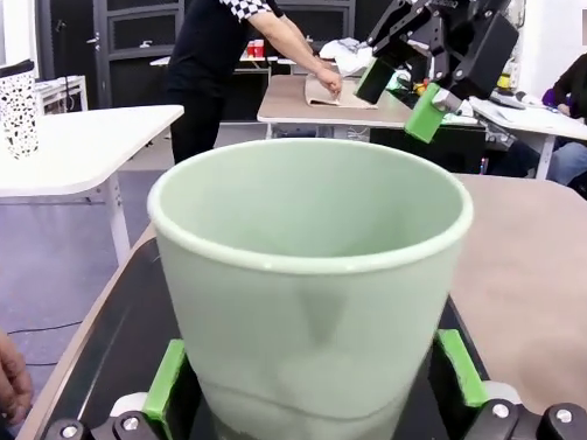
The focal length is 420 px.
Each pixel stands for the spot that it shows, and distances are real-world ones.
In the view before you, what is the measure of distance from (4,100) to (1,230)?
2162 millimetres

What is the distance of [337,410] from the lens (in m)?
0.095

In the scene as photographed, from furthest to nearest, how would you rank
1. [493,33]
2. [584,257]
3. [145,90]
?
[145,90] → [584,257] → [493,33]

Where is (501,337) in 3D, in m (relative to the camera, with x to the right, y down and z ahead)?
(0.157, 0.090, 0.286)

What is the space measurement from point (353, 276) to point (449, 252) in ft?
0.083

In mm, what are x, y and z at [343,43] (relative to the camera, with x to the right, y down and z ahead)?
(447, -1620, 3638)

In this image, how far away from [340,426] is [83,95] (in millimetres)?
4256

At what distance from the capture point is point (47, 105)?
3083 millimetres

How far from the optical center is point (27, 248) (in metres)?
2.116

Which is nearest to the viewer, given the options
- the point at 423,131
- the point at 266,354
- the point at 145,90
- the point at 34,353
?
the point at 266,354

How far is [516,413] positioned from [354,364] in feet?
0.145

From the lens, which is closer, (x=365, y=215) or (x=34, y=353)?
(x=365, y=215)

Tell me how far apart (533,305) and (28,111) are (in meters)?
0.846

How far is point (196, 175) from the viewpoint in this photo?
0.118 metres

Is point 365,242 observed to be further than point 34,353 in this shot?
No

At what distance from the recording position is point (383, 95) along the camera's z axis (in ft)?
6.164

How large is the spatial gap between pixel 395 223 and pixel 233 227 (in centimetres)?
5.0

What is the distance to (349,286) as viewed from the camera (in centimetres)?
7.6

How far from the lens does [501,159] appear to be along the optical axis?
230.7 centimetres

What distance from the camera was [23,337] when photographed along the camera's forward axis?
4.800ft

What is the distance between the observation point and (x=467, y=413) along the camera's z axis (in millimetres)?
95

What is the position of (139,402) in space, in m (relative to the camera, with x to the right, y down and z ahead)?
(-0.043, 0.049, 0.103)

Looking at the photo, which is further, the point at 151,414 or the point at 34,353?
the point at 34,353
